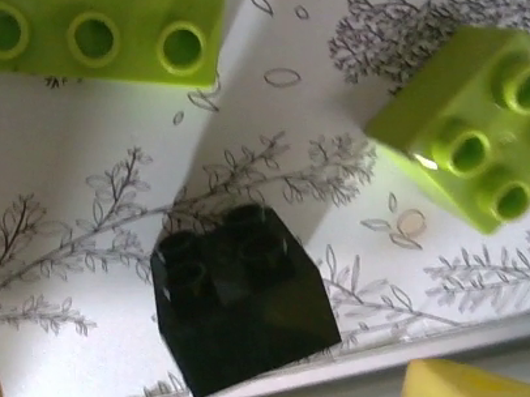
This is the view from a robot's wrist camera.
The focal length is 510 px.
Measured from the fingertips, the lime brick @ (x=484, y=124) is 3.0 inches away.
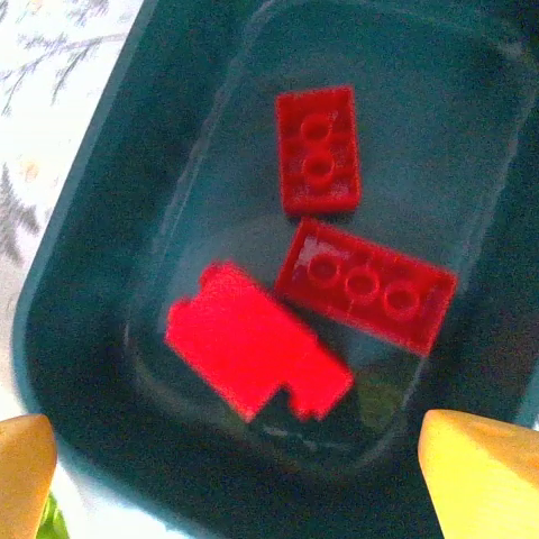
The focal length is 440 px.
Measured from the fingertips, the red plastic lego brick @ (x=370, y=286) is 3.9 inches away.
